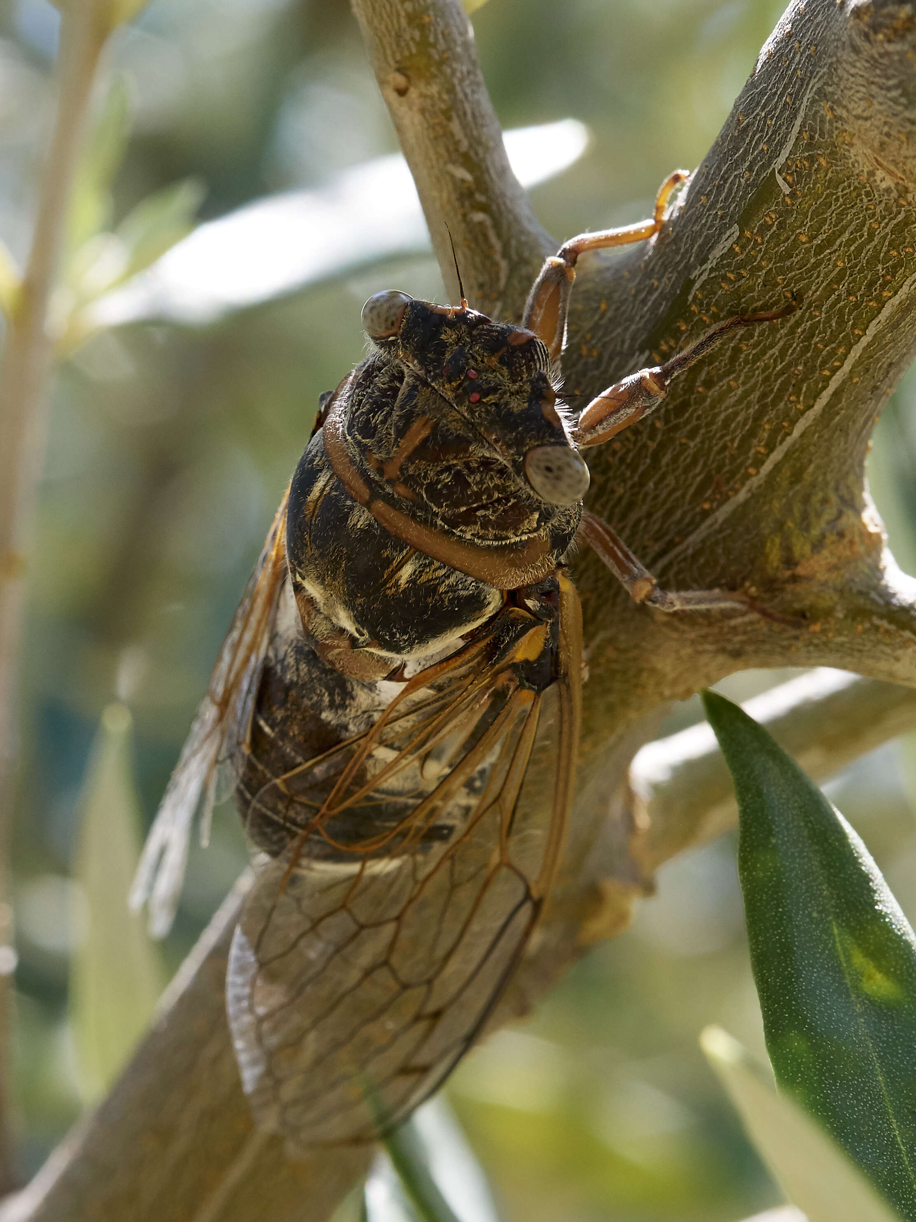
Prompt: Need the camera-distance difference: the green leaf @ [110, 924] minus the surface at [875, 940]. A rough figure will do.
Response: 0.05 metres

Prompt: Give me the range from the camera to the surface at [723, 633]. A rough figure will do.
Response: 0.09 metres

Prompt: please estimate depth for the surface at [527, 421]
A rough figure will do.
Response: 0.10 metres

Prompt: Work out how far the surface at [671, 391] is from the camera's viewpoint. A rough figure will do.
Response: 0.09 metres

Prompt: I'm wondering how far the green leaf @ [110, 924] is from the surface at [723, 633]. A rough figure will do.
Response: 0.06 metres

